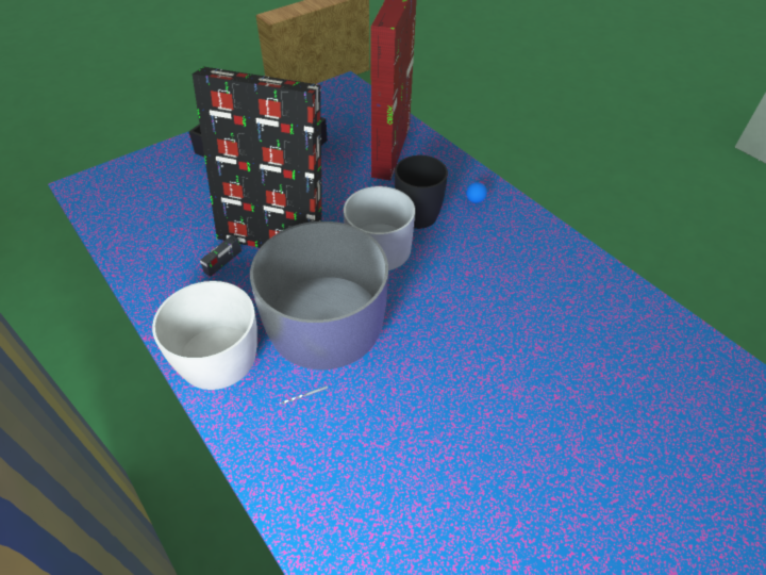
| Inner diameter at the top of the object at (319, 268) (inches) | 6 |
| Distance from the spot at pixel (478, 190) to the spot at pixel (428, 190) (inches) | 5 |
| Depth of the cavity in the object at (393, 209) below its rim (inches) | 3 |
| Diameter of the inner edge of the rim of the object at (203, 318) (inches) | 4 |
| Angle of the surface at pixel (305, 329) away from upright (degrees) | 0 |
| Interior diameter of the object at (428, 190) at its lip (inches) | 3 |
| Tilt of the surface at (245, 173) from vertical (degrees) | 10 |
